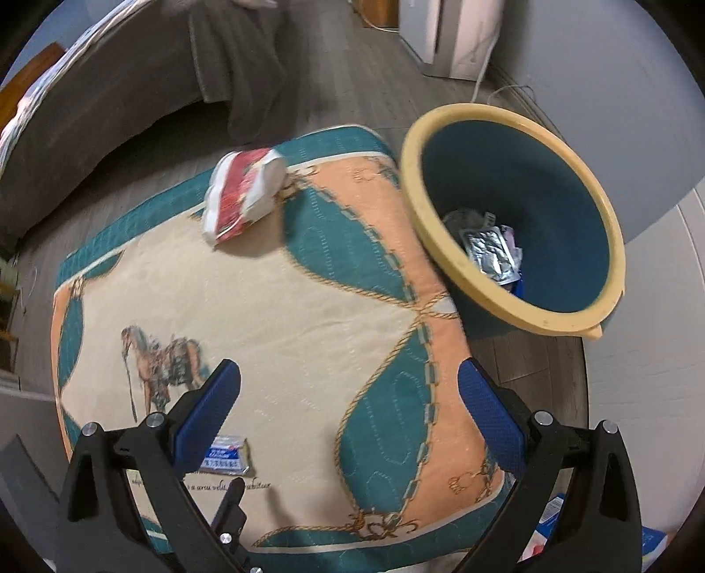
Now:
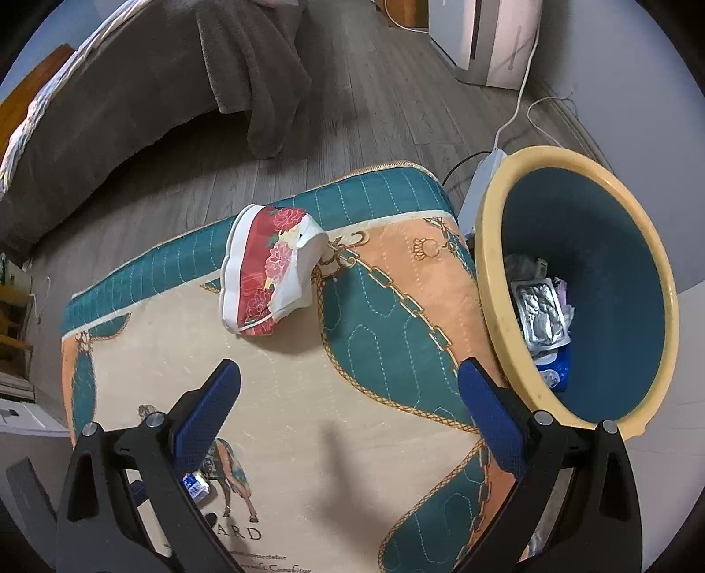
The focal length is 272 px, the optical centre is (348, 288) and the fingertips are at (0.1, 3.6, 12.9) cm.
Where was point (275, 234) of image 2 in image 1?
[248, 166]
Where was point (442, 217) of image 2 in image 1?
[379, 156]
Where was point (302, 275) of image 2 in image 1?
[266, 182]
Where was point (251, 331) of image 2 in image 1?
[225, 235]
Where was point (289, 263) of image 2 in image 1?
[257, 177]
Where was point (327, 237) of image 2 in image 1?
[287, 169]
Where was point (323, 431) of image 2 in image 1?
[279, 315]
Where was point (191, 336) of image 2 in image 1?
[176, 256]
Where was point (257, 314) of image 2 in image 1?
[231, 221]
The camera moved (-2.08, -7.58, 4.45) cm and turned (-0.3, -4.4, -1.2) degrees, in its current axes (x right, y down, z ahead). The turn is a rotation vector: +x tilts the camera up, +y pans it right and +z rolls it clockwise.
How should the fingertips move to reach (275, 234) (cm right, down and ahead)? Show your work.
In image 1: (248, 166)
Lens distortion: too large to triangulate
Depth ≈ 17.3 cm
Right of the camera ≈ -4.9 cm
Down from the camera ≈ -3.6 cm
Offset = (right, down, depth) - fingertips = (-4.9, -3.6, 17.3) - (0.1, 3.6, 12.9) = (-5.0, -7.2, 4.4) cm
Would the fingertips close on that exact spot? no
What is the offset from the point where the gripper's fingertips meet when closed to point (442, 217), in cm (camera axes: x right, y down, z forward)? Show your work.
In image 1: (379, 156)
Lens distortion: too large to triangulate
Depth ≈ 19.6 cm
Right of the camera ≈ 7.2 cm
Down from the camera ≈ -5.5 cm
Offset = (right, down, depth) - fingertips = (7.2, -5.5, 19.6) - (0.1, 3.6, 12.9) = (7.1, -9.1, 6.7) cm
Would the fingertips close on that exact spot? no
